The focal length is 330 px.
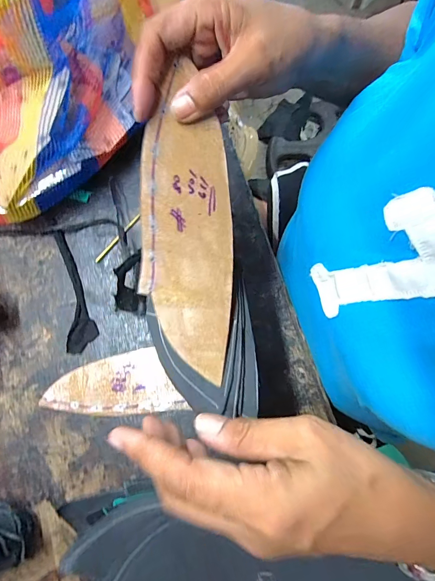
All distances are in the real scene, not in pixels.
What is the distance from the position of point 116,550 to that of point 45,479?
0.119 metres

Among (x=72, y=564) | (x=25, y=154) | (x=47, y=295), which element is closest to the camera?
(x=72, y=564)

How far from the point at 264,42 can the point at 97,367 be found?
0.309 m

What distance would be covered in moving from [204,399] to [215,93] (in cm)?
19.8

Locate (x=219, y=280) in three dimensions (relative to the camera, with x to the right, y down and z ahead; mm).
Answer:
(2, -7, 244)

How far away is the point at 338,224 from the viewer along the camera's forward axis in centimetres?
24.3

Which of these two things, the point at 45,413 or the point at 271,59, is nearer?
the point at 271,59

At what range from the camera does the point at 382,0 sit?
1396mm

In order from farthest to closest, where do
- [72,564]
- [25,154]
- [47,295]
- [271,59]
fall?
[47,295] → [25,154] → [72,564] → [271,59]

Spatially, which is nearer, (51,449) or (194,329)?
(194,329)

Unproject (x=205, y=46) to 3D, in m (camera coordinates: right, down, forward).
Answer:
(-0.007, -0.151, 0.206)

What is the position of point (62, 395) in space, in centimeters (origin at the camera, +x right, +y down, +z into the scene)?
(-15.6, 10.6, 33.7)

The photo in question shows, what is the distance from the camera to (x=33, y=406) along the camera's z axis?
1.112 feet

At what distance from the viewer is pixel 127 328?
0.354m

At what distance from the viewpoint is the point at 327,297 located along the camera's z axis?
25.9cm

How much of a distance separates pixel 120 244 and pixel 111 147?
0.102 m

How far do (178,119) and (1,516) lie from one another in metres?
0.355

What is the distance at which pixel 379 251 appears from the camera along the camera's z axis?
21.6 centimetres

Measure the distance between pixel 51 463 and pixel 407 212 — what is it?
1.224 ft

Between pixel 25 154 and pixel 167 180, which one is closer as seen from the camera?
pixel 167 180

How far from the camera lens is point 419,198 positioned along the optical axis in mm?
197

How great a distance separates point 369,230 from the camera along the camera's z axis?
22.3cm

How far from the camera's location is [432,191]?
0.627ft
